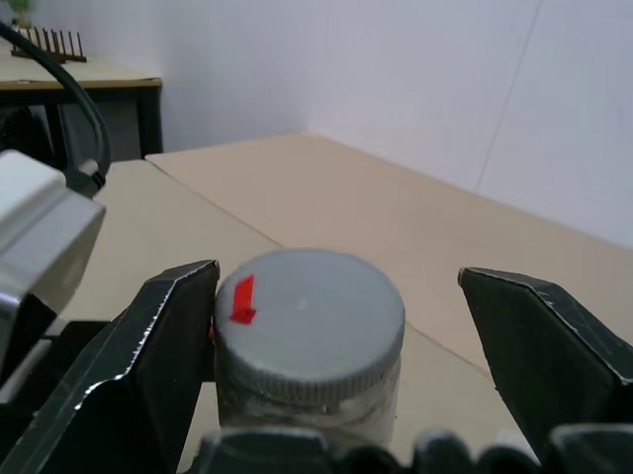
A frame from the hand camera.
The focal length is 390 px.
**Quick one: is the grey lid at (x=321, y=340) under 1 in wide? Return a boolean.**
false

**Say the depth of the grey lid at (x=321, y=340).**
7.6 cm.

